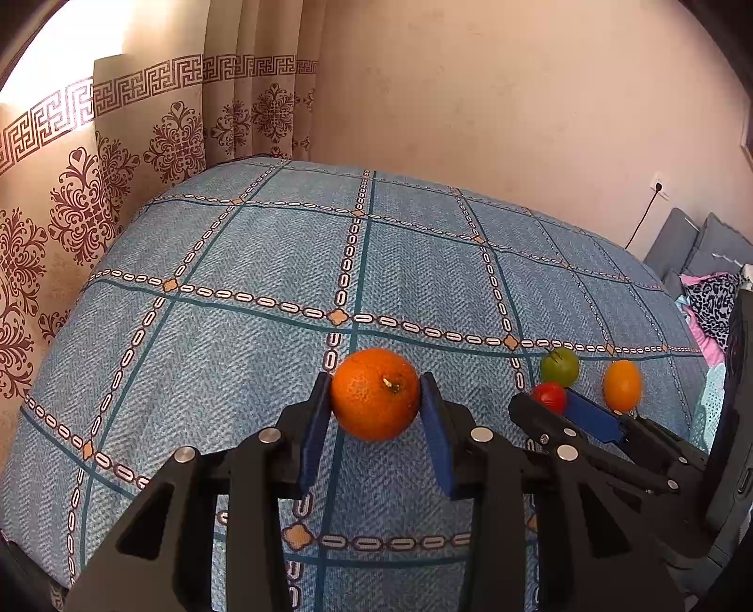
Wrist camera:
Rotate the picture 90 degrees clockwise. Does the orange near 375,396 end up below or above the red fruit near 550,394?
above

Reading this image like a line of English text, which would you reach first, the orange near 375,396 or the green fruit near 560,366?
the orange

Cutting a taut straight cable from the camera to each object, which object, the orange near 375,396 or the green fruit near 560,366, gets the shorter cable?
the orange

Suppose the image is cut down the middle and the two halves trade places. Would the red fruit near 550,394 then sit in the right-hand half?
no

